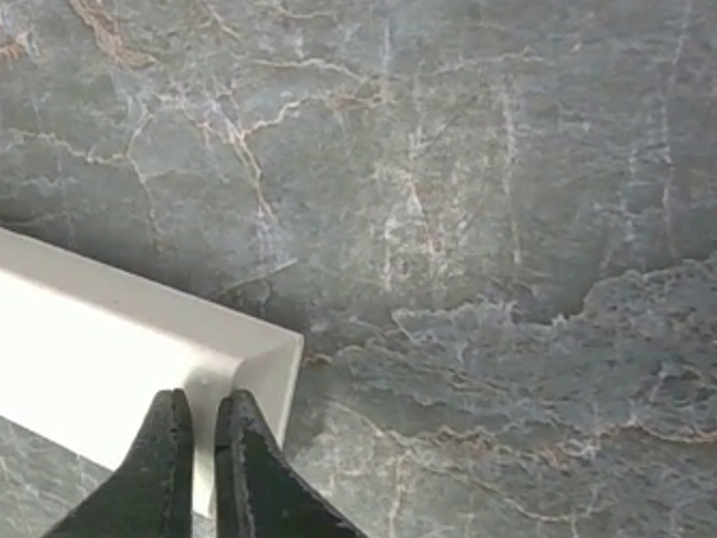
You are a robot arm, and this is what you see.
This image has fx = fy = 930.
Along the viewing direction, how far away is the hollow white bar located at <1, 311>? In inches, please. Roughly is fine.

roughly 6 inches

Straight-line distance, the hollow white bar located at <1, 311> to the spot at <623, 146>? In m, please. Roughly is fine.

roughly 0.11 metres

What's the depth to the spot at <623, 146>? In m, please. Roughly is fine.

roughly 0.14 metres

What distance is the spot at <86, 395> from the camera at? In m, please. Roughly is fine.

roughly 0.15 metres

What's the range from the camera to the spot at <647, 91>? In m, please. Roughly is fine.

roughly 0.14 metres

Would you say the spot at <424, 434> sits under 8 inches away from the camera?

yes

